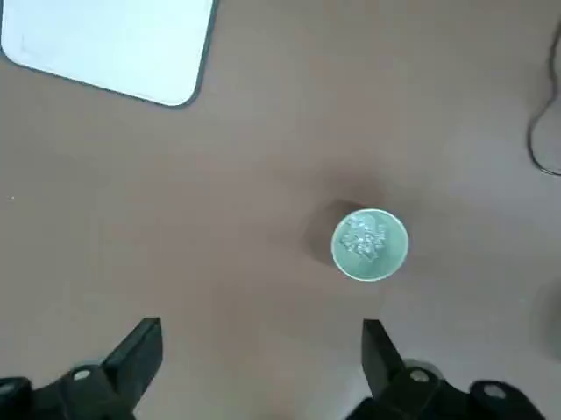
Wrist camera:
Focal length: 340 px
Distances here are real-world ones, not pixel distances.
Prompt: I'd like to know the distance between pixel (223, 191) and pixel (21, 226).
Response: Approximately 0.369 m.

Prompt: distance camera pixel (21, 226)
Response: It's 0.598 m away.

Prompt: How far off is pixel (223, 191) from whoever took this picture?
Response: Maybe 0.577 m.

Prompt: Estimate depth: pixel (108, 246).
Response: Pixel (108, 246) sits about 0.604 m away.

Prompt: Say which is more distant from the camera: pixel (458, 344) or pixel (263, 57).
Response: My answer is pixel (458, 344).

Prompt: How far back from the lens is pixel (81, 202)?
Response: 0.586 m.

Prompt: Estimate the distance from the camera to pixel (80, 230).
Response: 0.598 m, roughly.

